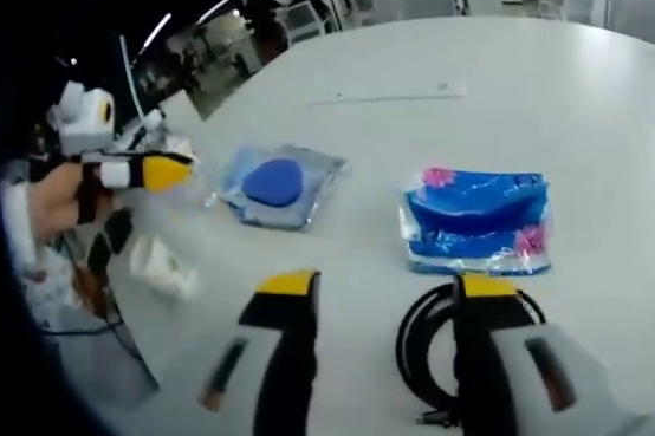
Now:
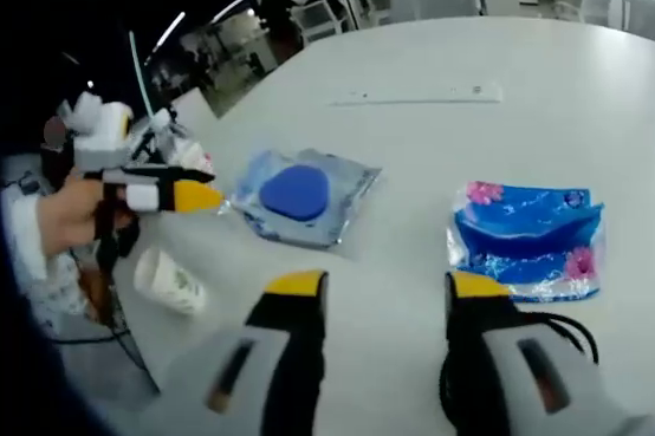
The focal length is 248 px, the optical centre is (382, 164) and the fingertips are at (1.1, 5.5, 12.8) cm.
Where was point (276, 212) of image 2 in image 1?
[256, 200]
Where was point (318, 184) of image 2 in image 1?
[293, 175]
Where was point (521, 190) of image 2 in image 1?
[475, 175]
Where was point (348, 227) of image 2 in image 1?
[317, 209]
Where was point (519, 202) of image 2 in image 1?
[471, 185]
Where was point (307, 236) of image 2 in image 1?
[283, 220]
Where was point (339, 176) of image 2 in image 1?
[312, 167]
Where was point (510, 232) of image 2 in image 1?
[458, 209]
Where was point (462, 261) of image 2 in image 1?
[414, 236]
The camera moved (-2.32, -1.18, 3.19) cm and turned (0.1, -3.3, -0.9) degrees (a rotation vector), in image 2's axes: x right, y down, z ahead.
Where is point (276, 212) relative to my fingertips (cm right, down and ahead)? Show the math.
Same point in image 1: (256, 200)
Lens distortion: noticeable, but triangulation still works here
Corrected for the turn = (256, 200) rotated by (-0.1, 3.3, 0.9) degrees = (273, 198)
Disparity in y = 198 − 212 = -14 px
Pixels from centre = 198 − 164 = 34 px
Depth = (focal length × move down − pixels from centre × move ahead) ÷ disparity = (248 × (-1.18) − 34 × 3.19) ÷ (-14) = (-292.64 − 108.46) ÷ (-14) = -401.1 ÷ (-14) = 28.7 cm
Right of the camera ≈ -13.3 cm
Down from the camera ≈ 5.9 cm
From the fingertips = (right, down, depth) − fingertips = (-13.3, 5.9, 28.7) − (1.1, 5.5, 12.8) = (-14.4, 0.4, 15.9) cm
If I closed now, would that point be between the fingertips? no
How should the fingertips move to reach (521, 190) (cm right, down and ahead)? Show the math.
Same point in image 1: (475, 175)
Lens distortion: too large to triangulate
Depth ≈ 21.2 cm
Right of the camera ≈ 13.5 cm
Down from the camera ≈ 2.5 cm
From the fingertips = (right, down, depth) − fingertips = (13.5, 2.5, 21.2) − (1.1, 5.5, 12.8) = (12.4, -3.0, 8.4) cm
If I closed now, would that point be between the fingertips? no
